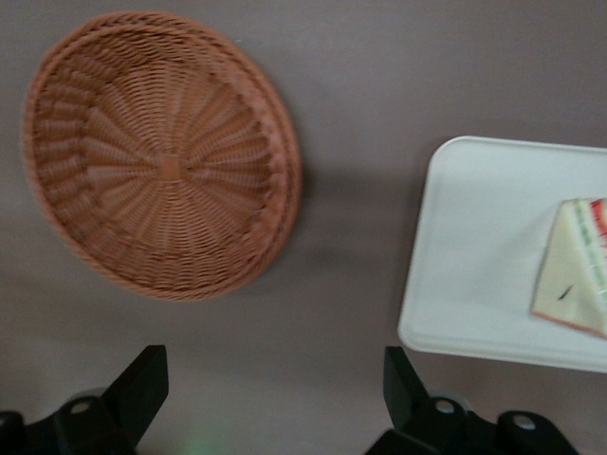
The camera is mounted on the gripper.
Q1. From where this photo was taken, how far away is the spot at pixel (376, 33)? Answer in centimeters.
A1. Roughly 36.4 cm.

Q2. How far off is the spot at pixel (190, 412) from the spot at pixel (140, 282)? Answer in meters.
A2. About 0.248 m, straight-line.

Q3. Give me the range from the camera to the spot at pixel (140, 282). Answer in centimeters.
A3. Close to 42.4 cm.

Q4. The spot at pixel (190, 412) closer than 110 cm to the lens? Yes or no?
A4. yes

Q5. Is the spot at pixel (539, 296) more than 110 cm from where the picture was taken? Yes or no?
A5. no

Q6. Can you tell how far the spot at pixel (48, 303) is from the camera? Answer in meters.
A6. Maybe 0.509 m.

